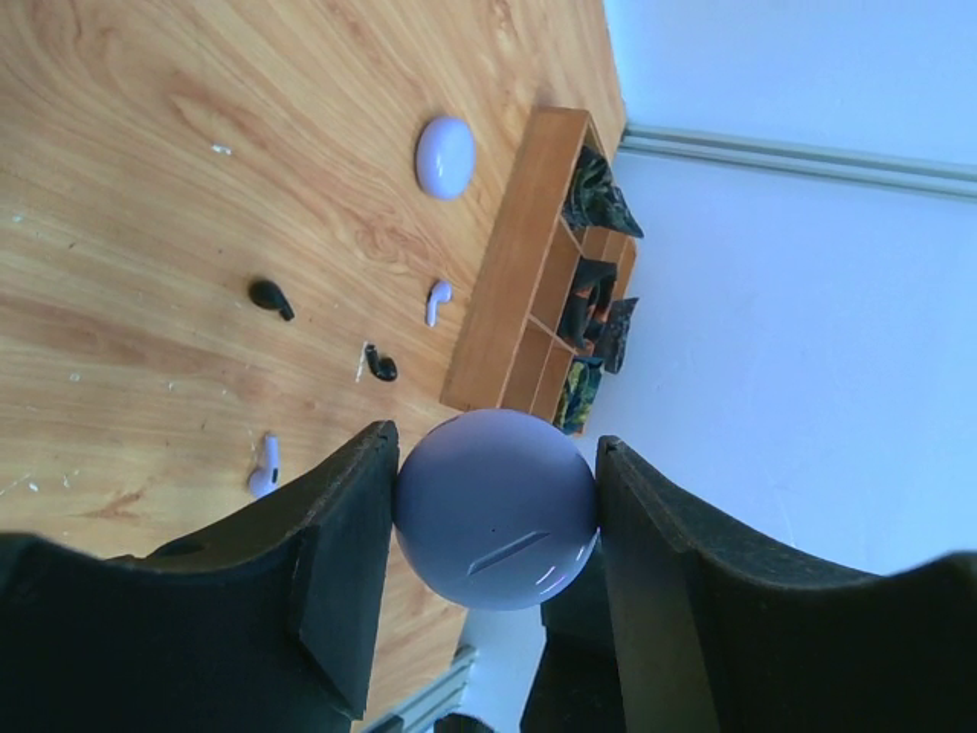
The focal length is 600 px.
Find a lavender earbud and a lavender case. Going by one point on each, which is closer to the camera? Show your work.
Lavender earbud: at (267, 463), depth ~ 30.9 cm
Lavender case: at (492, 512), depth ~ 13.2 cm
Depths: 13.2 < 30.9
Answer: lavender case
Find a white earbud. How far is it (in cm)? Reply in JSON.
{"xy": [438, 300], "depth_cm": 42.3}
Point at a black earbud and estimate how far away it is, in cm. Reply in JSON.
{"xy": [272, 298], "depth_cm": 27.7}
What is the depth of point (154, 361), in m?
0.236
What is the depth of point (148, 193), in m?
0.215
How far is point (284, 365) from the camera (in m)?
0.306
